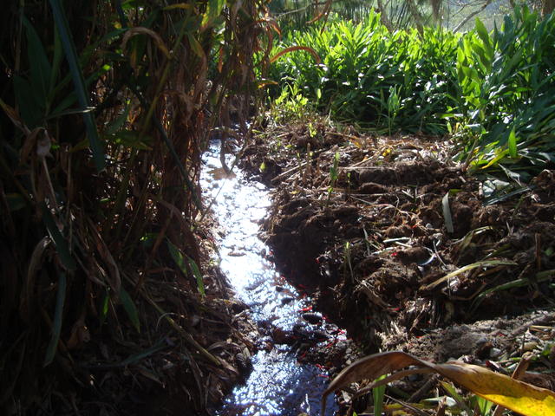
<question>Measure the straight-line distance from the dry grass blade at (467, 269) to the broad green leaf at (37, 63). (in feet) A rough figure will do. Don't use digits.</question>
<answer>Six feet.</answer>
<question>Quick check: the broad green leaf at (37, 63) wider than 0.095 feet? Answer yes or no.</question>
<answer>Yes.</answer>
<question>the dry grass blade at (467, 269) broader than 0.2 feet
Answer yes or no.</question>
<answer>No.</answer>
